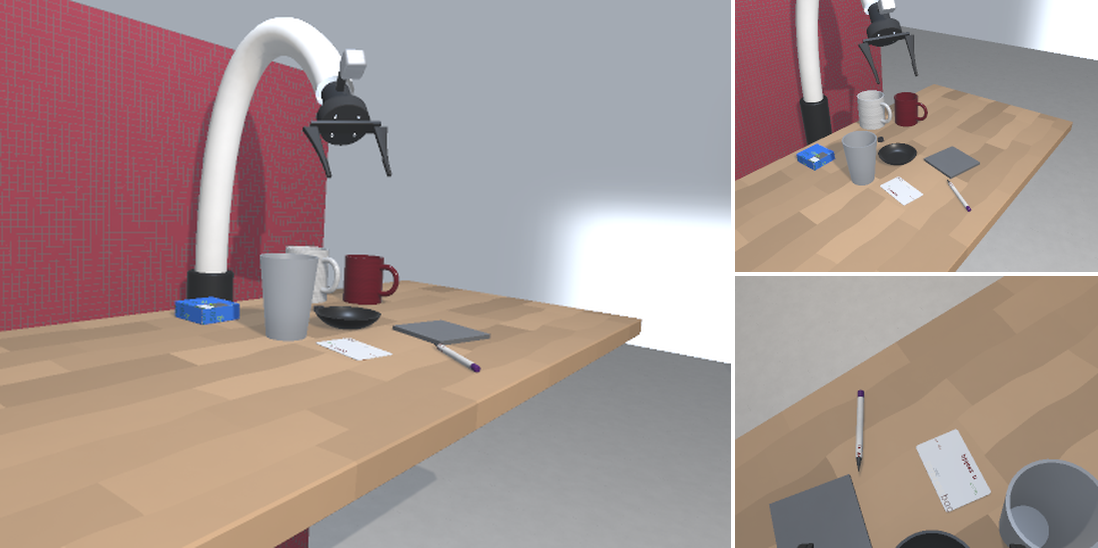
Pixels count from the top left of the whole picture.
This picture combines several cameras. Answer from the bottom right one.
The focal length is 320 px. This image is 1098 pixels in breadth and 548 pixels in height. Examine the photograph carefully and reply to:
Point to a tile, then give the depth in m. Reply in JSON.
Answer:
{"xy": [824, 526], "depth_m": 0.329}

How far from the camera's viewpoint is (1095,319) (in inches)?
17.57

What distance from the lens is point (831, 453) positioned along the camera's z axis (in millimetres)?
378

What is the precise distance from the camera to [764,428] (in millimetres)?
403

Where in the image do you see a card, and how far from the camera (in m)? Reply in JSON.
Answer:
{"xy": [951, 471], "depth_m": 0.355}

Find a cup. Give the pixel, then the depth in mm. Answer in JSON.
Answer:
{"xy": [1055, 510], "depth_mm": 297}

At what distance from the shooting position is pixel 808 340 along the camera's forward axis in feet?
5.561

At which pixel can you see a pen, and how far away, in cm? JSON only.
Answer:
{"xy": [860, 428], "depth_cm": 38.3}

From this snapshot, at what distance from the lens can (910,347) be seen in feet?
1.469
